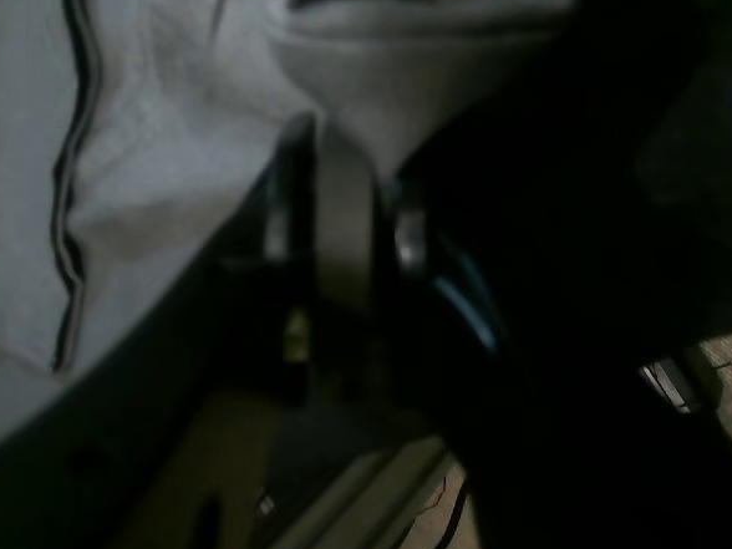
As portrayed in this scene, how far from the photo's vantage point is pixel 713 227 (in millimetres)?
112

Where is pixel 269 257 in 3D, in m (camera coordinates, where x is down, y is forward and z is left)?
(-0.002, 0.087, 0.012)

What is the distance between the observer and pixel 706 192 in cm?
11.1

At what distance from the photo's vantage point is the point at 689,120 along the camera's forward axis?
107mm

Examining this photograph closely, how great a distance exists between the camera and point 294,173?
0.099 metres

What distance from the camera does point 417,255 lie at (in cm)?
9.1

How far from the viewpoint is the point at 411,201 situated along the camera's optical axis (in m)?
0.096

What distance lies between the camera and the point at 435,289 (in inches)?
3.47

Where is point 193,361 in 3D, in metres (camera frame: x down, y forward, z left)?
(0.009, 0.071, 0.018)

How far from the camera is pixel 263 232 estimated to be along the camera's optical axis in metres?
0.091

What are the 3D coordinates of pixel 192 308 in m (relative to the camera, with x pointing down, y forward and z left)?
(0.004, 0.079, 0.020)

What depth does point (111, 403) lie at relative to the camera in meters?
0.065
